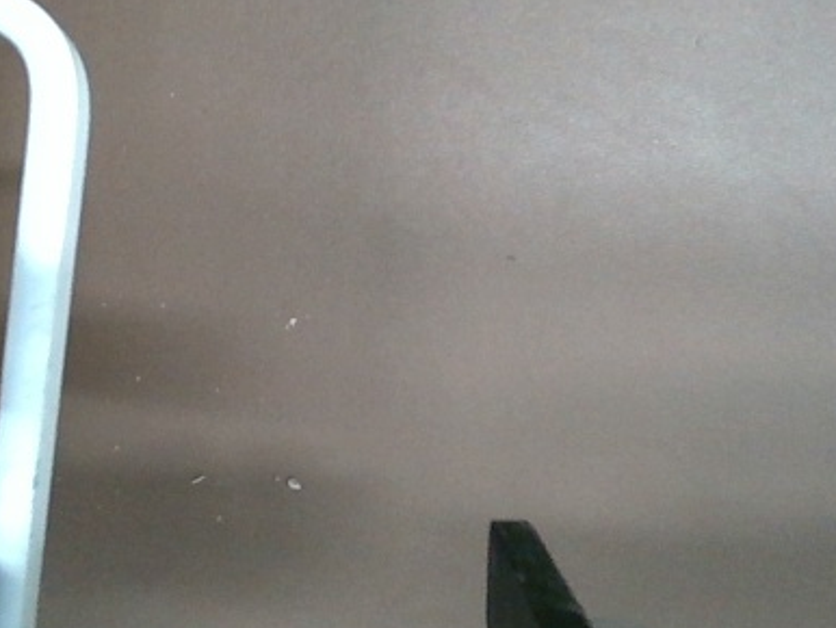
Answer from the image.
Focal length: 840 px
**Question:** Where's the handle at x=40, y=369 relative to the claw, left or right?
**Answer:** left

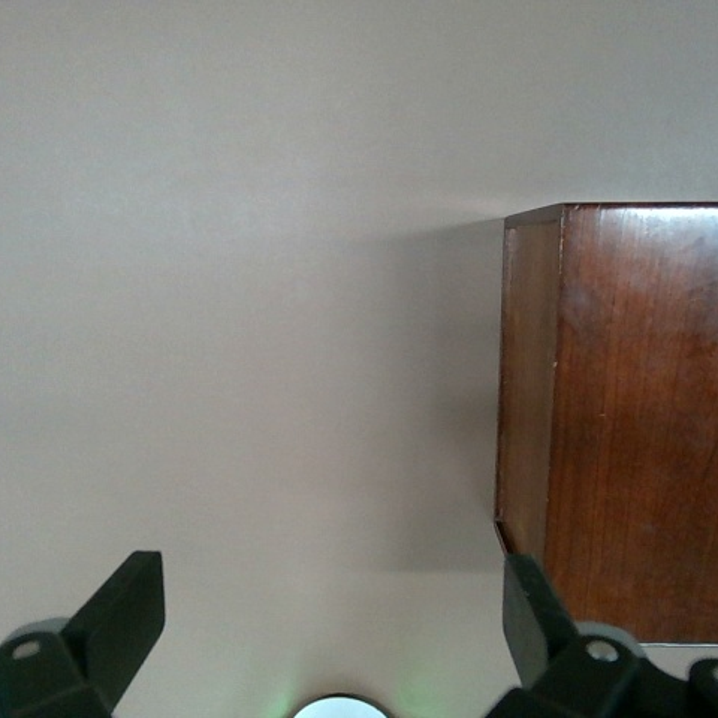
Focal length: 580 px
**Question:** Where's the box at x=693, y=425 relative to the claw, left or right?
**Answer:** right

